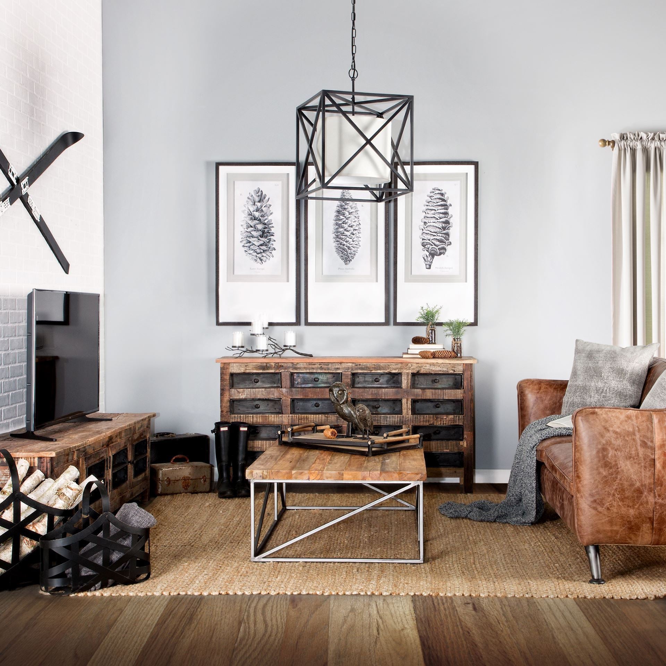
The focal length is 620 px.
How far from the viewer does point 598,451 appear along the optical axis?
243cm

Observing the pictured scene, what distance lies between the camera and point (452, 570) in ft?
8.49

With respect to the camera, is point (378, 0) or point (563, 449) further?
point (378, 0)

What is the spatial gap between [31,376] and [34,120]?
1.62m

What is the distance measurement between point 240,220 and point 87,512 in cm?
236

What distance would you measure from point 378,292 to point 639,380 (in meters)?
1.74

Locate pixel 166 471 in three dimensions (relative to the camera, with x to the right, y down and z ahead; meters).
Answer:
(-1.01, 0.84, 3.76)

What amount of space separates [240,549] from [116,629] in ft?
2.62

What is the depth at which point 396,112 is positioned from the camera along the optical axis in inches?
94.6

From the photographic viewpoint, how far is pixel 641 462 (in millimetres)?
2414

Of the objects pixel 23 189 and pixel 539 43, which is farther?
pixel 539 43

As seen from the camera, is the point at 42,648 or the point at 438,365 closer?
the point at 42,648

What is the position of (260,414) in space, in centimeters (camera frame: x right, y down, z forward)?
(-45, 51, 389)

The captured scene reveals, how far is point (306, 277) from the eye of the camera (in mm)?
4227

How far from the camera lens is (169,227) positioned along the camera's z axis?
426 cm

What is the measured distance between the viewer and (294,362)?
3877 millimetres

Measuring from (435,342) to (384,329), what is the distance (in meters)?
0.36

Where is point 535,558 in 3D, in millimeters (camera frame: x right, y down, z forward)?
(892, 991, 2727)

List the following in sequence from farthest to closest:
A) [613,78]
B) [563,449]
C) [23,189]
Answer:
[613,78] → [23,189] → [563,449]

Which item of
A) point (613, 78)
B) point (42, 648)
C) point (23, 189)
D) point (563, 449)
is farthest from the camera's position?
point (613, 78)

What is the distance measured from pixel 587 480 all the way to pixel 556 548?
1.88 ft

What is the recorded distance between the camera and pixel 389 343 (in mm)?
4250

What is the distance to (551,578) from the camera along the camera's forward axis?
2.51 meters
